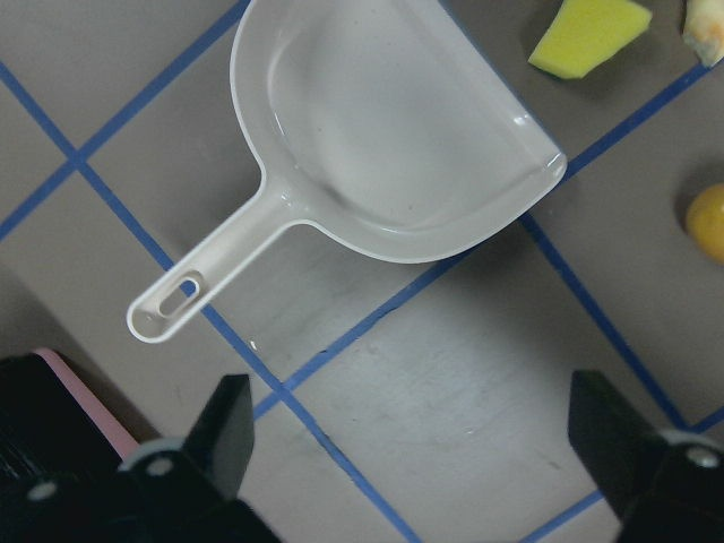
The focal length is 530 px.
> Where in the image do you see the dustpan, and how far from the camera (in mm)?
x=385, y=136, 408 mm
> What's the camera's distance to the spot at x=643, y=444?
~107 mm.
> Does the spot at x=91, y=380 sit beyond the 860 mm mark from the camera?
No.
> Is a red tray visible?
No.
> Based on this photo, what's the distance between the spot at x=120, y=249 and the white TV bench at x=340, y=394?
Not in this picture.
